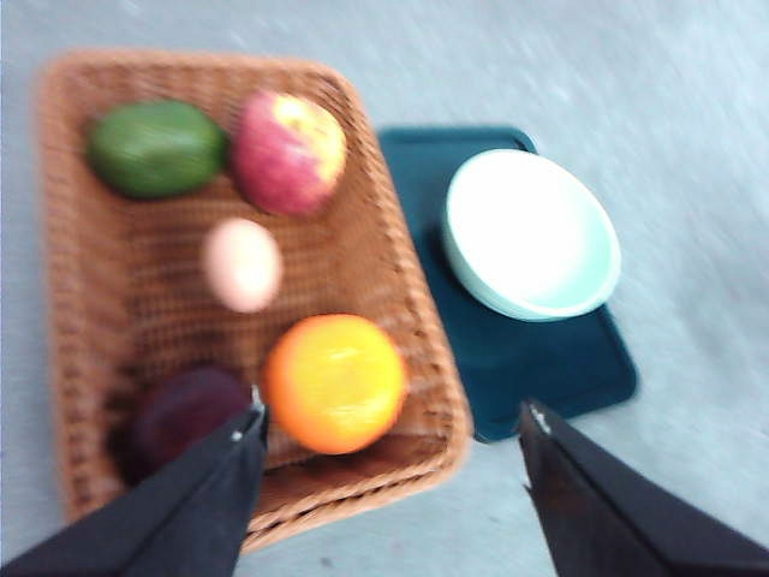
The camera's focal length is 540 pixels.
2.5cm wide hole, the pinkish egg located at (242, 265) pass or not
No.
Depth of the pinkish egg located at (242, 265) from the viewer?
32.1cm.
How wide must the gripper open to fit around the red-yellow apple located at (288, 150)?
7.1cm.
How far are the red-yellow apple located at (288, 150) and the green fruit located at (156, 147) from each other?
7.5cm.
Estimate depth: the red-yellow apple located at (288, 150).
33.1cm.
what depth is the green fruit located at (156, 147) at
32.0cm.
